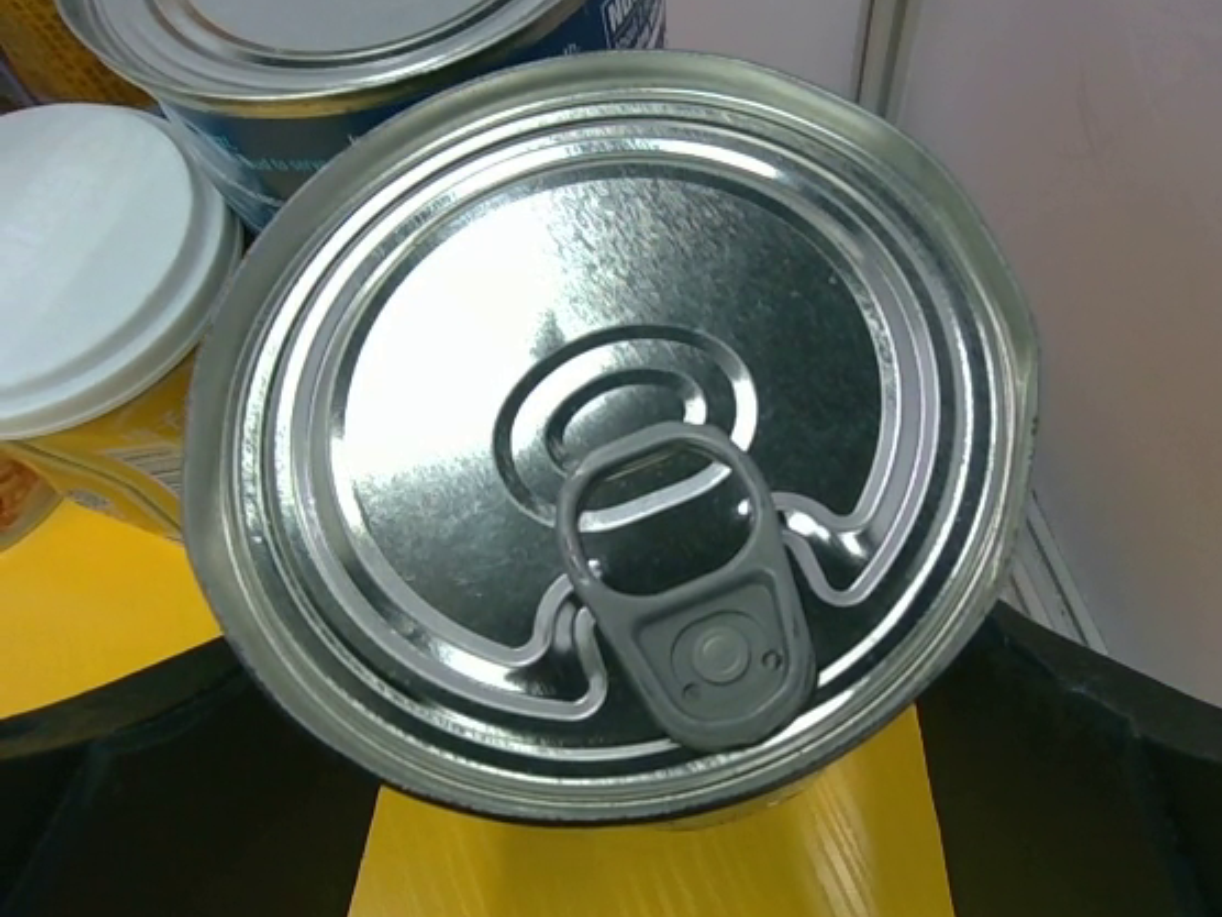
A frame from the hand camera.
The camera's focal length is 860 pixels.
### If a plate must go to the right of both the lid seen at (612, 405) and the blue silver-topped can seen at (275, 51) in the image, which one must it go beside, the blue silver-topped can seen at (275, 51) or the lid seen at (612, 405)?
The lid

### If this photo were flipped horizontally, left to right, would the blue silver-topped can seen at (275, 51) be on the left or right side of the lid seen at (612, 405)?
Right

